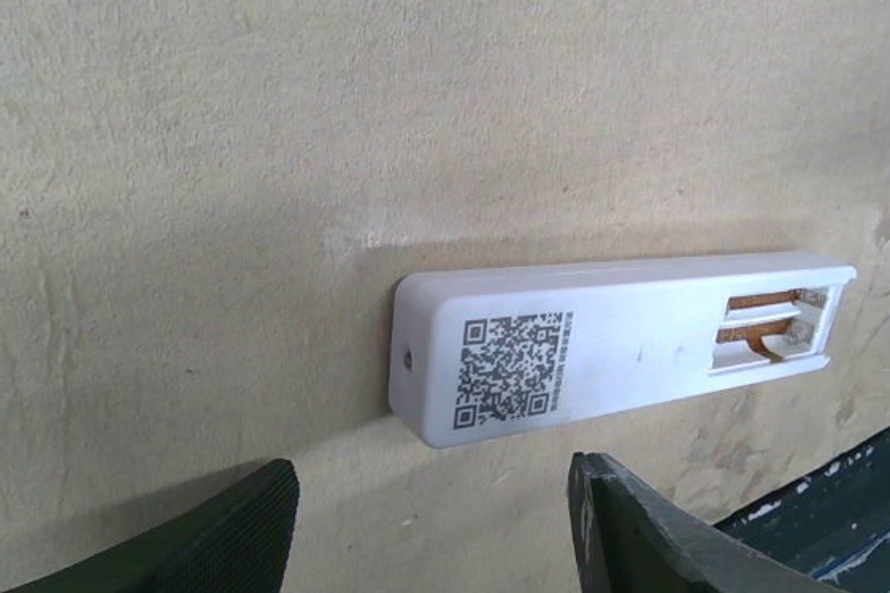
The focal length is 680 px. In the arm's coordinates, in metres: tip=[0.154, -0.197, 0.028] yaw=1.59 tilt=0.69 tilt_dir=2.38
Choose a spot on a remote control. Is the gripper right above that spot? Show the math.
Remote control: at (621, 343)
Spot straight below the gripper: (435, 457)
Error right in the picture ≈ 0.049 m
Error up in the picture ≈ 0.019 m
Picture right, in the arm's axes = (cos(yaw), sin(yaw)) = (cos(1.59), sin(1.59)) = (-0.019, 1.000)
Picture up, in the arm's axes = (-sin(yaw), cos(yaw)) = (-1.000, -0.019)
Move = error right × picture right + error up × picture up = 0.049 × (-0.019, 1.000) + 0.019 × (-1.000, -0.019) = (-0.020, 0.049) m
New position = tip + move = (0.154, -0.197) + (-0.020, 0.049) = (0.134, -0.148) m
Length of the move = √((-0.020)² + 0.049²) = 0.053 m
Lined up (within 0.02 m)? 0.053 ≥ 0.02, so no
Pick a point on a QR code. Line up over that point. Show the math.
QR code: at (514, 368)
Spot straight below the gripper: (435, 457)
Error right in the picture ≈ 0.018 m
Error up in the picture ≈ 0.019 m
Picture right, in the arm's axes = (cos(yaw), sin(yaw)) = (cos(1.59), sin(1.59)) = (-0.019, 1.000)
Picture up, in the arm's axes = (-sin(yaw), cos(yaw)) = (-1.000, -0.019)
Move = error right × picture right + error up × picture up = 0.018 × (-0.019, 1.000) + 0.019 × (-1.000, -0.019) = (-0.019, 0.018) m
New position = tip + move = (0.154, -0.197) + (-0.019, 0.018) = (0.135, -0.179) m
Length of the move = √((-0.019)² + 0.018²) = 0.026 m
Lined up to begin with (within 0.02 m)? 0.026 ≥ 0.02, so no
